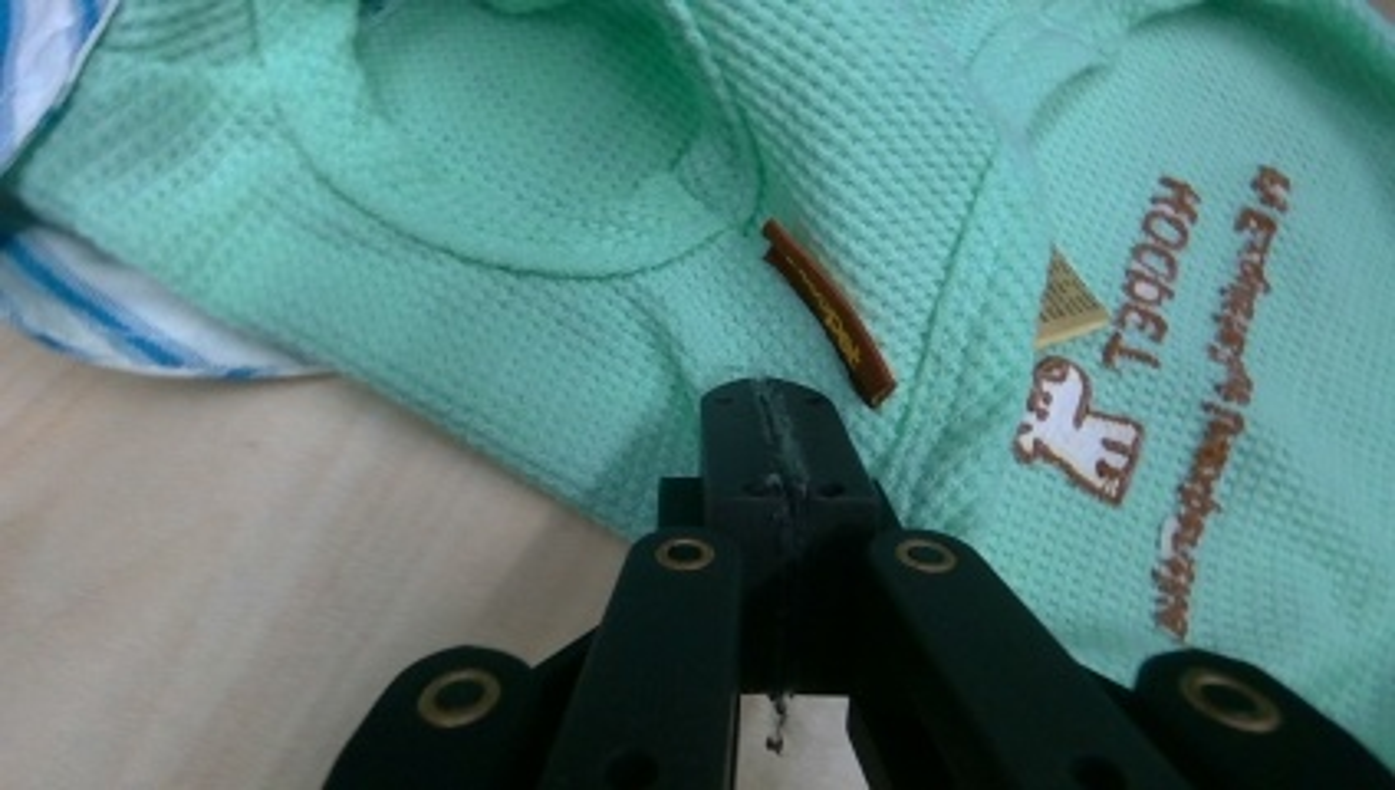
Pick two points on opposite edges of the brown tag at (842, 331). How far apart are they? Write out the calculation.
Real size ~ 3.0 cm
Endpoints: (767, 222), (887, 396)
Size in the image = sqrt((887 - 767)**2 + (396 - 222)**2) = 211 px
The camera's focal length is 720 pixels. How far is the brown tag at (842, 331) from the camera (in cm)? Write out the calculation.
Distance from the camera = focal length * real size / size in the image = 720 * 3.0 / 211 = 10.2 cm
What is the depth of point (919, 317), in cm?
9.8
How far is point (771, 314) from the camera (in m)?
0.101
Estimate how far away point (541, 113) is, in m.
0.126
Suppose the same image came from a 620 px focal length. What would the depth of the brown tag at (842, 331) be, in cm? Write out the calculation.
Distance from the camera = focal length * real size / size in the image = 620 * 3.0 / 211 = 8.8 cm
